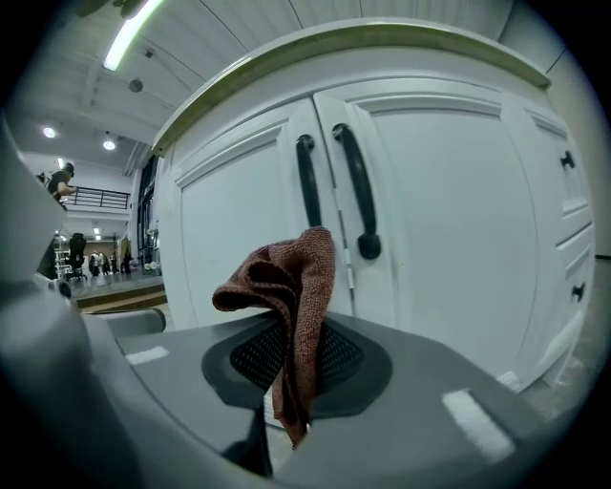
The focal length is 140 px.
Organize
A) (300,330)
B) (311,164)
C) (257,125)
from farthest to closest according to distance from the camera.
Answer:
(257,125), (311,164), (300,330)

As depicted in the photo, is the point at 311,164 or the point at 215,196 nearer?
the point at 311,164

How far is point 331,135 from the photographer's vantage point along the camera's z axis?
119mm

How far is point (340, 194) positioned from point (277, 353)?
130 mm

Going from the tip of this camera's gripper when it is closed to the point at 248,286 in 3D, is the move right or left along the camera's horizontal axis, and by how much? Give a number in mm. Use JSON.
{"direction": "left", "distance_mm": 32}

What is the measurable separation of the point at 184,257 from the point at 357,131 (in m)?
0.288

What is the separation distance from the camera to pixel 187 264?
0.192 m

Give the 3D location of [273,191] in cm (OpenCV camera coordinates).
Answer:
(-3.3, -5.1, 14.4)

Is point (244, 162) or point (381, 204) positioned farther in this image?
point (244, 162)

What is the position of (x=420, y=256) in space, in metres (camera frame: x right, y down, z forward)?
(0.096, 0.013, 0.101)

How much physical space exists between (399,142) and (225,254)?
0.730ft

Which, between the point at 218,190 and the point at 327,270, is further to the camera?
the point at 218,190

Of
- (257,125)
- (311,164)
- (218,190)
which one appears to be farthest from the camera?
(218,190)

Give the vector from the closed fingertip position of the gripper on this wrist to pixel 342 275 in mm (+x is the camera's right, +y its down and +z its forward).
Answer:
(39, -23, 12)

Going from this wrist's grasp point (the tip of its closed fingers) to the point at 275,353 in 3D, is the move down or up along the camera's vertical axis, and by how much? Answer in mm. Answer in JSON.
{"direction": "down", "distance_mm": 20}

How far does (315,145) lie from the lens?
0.409 ft

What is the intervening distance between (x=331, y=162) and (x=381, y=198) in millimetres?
54

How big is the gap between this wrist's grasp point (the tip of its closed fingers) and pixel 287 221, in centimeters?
7.9

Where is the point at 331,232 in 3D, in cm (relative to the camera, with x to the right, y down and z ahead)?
(2.3, -0.7, 12.1)

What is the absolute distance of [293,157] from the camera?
133mm

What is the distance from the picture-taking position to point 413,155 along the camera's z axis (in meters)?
0.100

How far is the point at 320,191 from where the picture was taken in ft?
0.406

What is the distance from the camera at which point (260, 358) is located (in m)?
0.063

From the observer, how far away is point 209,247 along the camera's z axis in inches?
6.88

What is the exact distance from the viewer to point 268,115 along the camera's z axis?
0.463ft

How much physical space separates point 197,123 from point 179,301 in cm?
33.5
